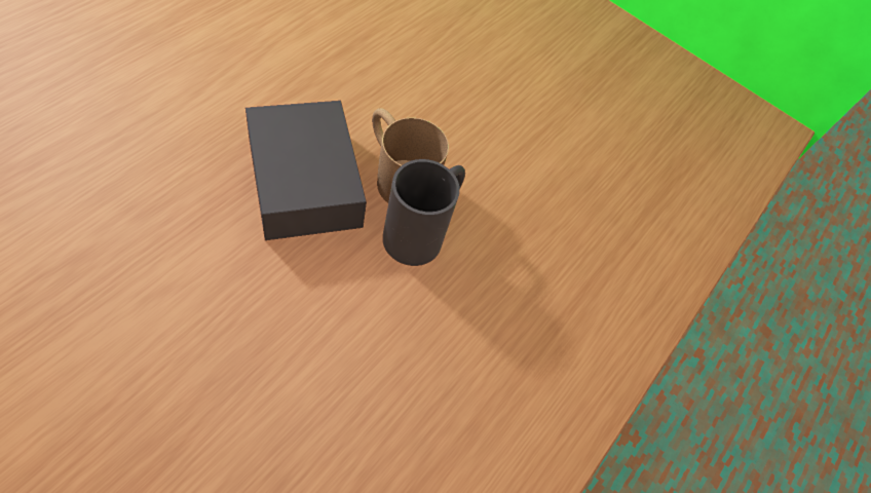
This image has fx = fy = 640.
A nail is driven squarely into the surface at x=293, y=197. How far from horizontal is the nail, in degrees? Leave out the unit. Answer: 90
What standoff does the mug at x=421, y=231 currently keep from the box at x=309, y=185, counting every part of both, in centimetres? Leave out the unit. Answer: 2
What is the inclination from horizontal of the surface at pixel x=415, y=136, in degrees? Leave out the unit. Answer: 90
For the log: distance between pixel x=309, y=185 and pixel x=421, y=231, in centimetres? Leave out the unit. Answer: 13
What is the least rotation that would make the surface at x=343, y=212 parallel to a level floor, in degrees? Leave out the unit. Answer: 90
